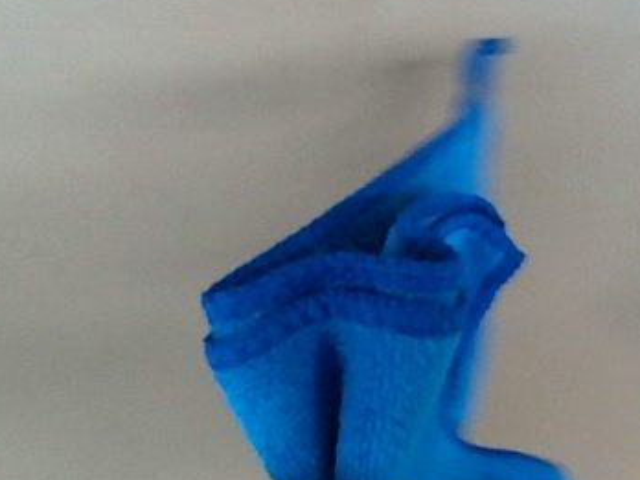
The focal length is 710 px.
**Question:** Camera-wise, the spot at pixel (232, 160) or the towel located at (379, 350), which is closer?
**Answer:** the towel located at (379, 350)

